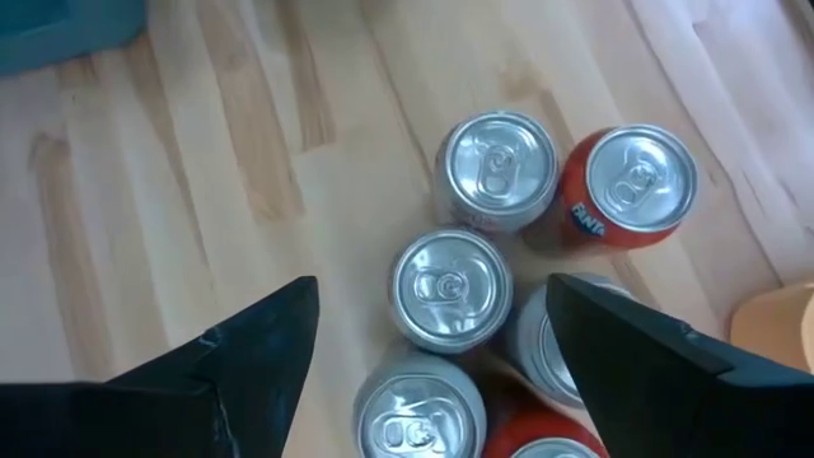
Viewed from the camera, which direction does the red can located at (x=620, y=208) move if it trades places with the silver-grey soda can located at (x=496, y=160): right or left? left
Suppose the image were accidentally flipped horizontally. Would the silver can located at (x=450, y=277) then show up to the right or left of the red can located at (x=620, y=208)? right
